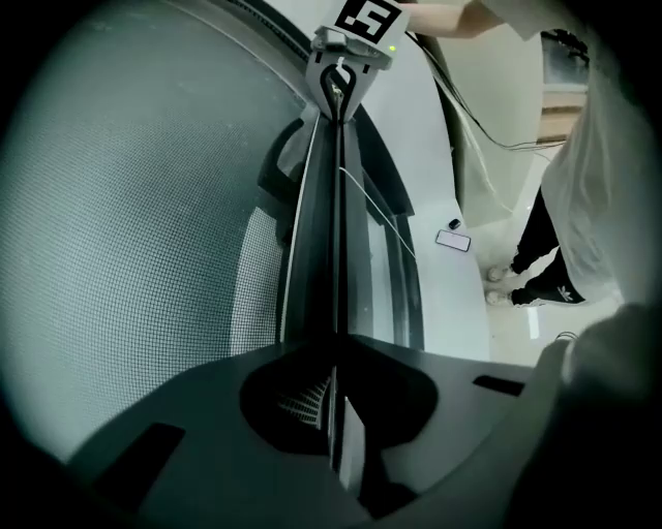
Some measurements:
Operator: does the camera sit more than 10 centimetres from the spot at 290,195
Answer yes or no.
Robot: yes
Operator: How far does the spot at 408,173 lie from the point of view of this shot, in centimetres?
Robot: 62.7 centimetres
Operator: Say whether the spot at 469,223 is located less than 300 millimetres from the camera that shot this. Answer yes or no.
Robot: no
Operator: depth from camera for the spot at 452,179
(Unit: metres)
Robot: 0.615 metres
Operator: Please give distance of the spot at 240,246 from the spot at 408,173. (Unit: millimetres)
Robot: 774 millimetres
